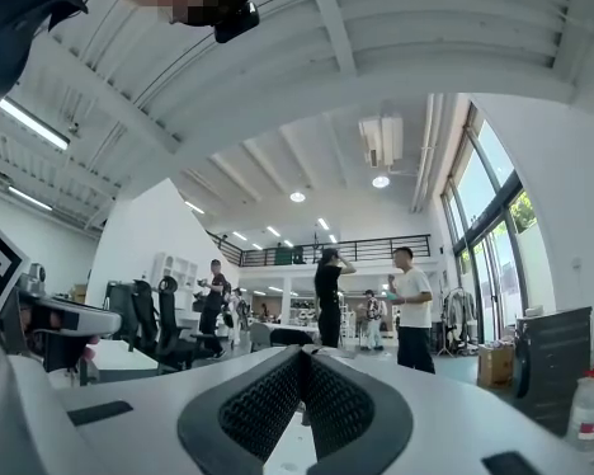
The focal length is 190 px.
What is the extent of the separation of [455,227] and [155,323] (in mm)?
6493

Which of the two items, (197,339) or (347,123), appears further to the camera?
(347,123)

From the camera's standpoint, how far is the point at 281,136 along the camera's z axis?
5.258 meters

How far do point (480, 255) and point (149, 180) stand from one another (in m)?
5.851

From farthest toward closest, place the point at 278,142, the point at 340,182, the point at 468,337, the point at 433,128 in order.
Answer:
the point at 340,182 → the point at 278,142 → the point at 433,128 → the point at 468,337

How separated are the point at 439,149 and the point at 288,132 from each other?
3944mm

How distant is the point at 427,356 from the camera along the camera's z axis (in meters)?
1.493

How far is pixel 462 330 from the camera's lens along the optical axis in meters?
2.883

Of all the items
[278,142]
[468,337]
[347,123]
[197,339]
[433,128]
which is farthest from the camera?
[278,142]

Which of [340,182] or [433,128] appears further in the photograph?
[340,182]

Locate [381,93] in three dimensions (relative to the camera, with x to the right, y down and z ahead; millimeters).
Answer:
(551, -973, 1062)

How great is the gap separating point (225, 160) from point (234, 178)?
2.530ft

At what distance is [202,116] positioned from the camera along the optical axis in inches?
60.88

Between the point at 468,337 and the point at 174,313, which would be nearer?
the point at 174,313

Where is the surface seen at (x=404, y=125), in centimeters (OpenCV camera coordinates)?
(253.2, -273.4, 390.5)

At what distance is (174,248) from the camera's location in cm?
366.4

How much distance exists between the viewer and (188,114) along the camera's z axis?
1.523 metres

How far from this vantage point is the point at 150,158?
1973 mm

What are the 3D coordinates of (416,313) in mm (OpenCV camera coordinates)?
(1210, 750, 1647)

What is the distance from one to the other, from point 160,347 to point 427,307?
8.539ft

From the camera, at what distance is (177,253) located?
3.715m

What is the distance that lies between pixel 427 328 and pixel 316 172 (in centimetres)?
577.7

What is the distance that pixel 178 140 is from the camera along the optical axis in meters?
1.808
